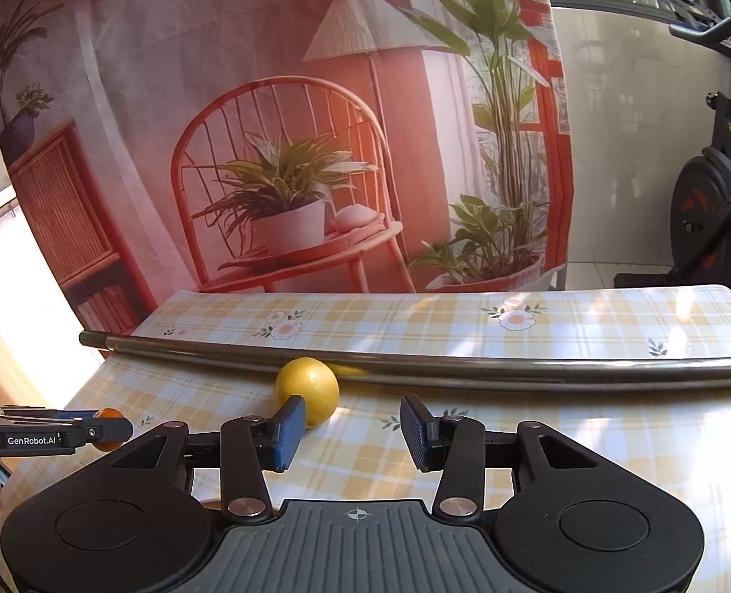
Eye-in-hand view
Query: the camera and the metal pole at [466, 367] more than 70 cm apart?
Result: no
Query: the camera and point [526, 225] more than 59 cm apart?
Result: yes
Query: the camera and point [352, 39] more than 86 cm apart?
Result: no
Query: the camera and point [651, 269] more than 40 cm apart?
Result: yes
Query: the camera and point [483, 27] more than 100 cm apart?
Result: no
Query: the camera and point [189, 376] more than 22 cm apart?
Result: yes
